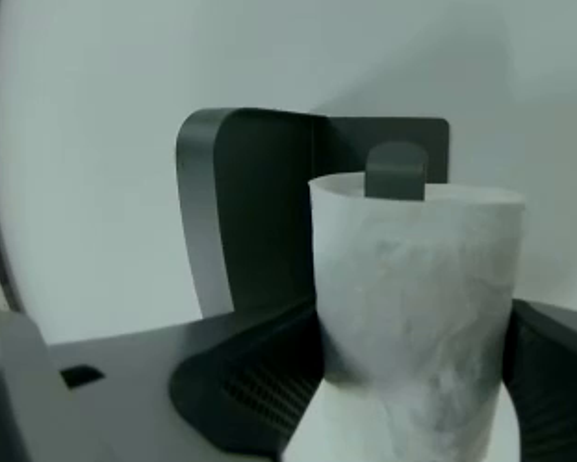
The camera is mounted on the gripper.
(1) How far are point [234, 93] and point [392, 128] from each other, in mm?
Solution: 125
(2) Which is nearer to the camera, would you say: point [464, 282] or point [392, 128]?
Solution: point [464, 282]
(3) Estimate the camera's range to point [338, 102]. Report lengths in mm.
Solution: 165
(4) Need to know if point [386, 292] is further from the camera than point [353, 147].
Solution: nope
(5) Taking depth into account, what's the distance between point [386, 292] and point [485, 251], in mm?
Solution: 26
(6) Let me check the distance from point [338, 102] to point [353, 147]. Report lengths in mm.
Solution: 31
